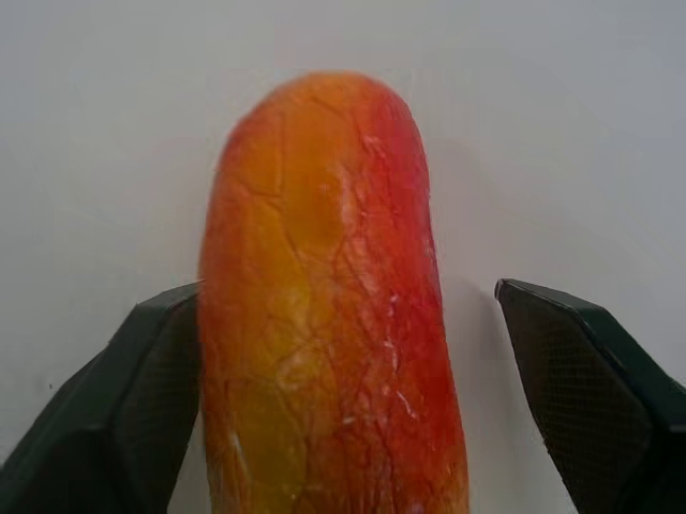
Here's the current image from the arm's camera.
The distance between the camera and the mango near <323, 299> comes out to 62 mm.
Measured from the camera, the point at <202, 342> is 67 mm away.
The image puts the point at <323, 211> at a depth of 65 mm.
